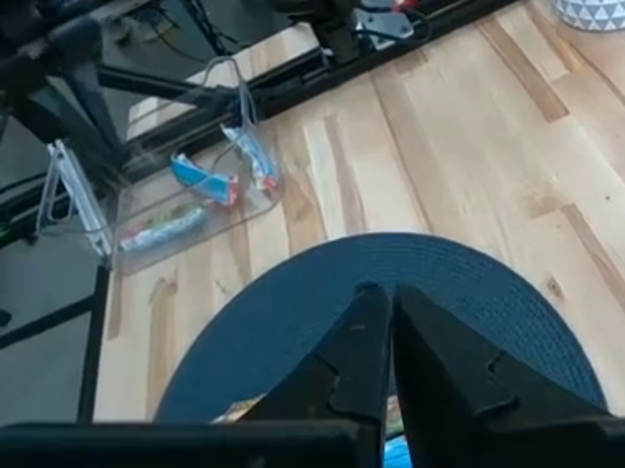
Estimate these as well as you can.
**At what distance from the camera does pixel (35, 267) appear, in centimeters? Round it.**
224 cm

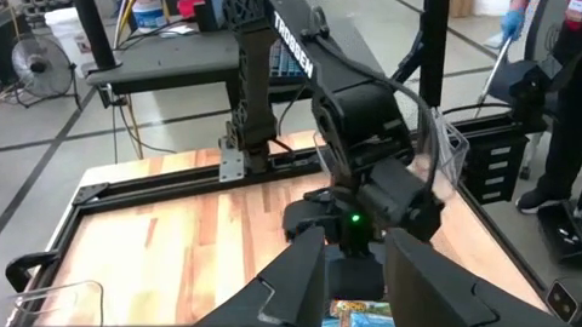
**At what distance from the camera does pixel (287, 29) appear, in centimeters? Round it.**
42 cm

